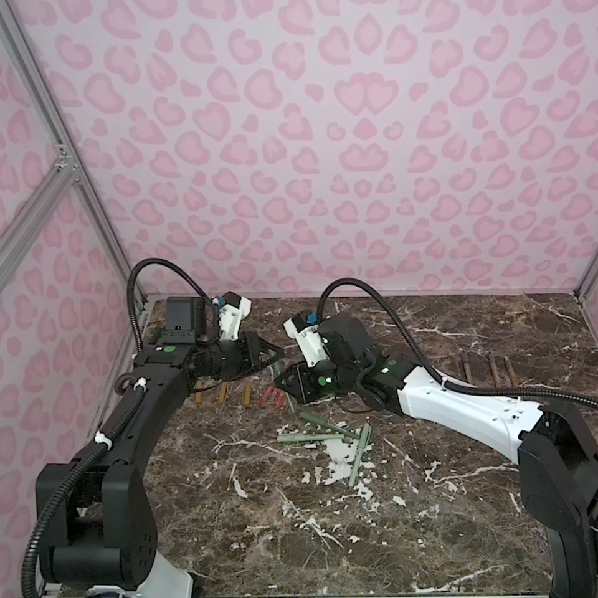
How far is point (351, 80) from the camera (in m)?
0.873
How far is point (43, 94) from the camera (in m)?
0.843
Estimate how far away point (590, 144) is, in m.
0.960
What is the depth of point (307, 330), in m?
0.766
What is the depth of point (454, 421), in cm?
58.5
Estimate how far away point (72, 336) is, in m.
0.997
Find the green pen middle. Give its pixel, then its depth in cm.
(319, 419), 99.6 cm
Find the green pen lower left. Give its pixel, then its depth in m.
(284, 436), 0.965 m
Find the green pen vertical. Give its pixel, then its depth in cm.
(365, 433), 96.9 cm
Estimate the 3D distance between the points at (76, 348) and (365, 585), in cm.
76.0
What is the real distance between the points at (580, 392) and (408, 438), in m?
0.410
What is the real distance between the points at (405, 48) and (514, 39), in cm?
19.1
